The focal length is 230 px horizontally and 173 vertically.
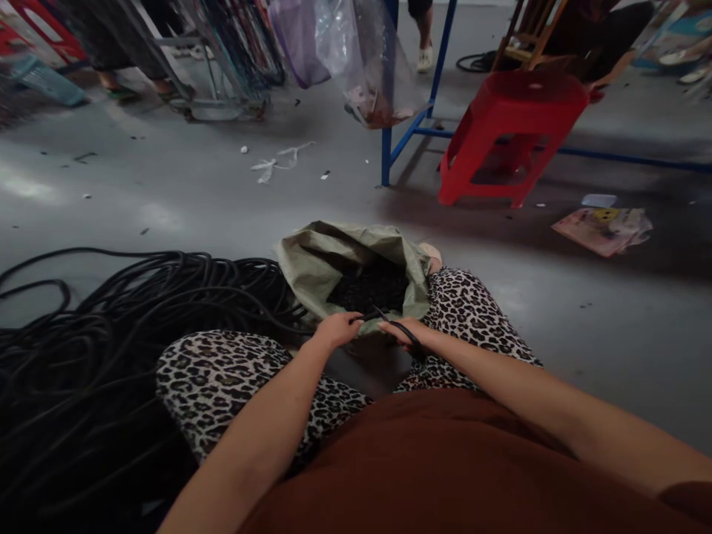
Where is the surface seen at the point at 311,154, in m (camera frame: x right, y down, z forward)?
(-0.249, -0.840, 1.336)

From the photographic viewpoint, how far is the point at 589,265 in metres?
0.868

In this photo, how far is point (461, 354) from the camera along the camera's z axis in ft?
1.052

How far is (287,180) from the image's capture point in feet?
4.087

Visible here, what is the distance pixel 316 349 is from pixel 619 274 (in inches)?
47.60

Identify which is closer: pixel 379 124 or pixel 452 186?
pixel 379 124

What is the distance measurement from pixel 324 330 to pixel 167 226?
47.15 inches

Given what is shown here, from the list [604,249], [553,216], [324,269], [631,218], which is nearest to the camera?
[324,269]

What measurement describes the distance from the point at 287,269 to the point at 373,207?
699mm

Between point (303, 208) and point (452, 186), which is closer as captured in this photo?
point (452, 186)

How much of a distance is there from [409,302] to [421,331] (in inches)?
9.57

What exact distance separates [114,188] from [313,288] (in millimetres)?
1414

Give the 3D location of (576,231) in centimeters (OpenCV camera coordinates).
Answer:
(92.1, -19.5, 90.5)

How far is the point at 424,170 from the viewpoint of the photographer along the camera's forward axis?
118.6 cm

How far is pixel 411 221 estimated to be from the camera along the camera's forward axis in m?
1.049

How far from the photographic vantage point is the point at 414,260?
23.60 inches

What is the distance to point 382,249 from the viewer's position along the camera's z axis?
0.667 m

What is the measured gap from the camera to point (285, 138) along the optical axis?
146.8 cm

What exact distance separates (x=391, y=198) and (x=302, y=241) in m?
0.619

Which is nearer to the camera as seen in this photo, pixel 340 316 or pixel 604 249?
pixel 340 316

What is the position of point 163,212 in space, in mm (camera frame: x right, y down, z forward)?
(-932, -352, 1222)

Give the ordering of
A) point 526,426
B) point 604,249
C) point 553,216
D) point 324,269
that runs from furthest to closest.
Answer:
point 553,216 > point 604,249 > point 324,269 > point 526,426

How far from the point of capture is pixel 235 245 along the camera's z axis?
1124 mm
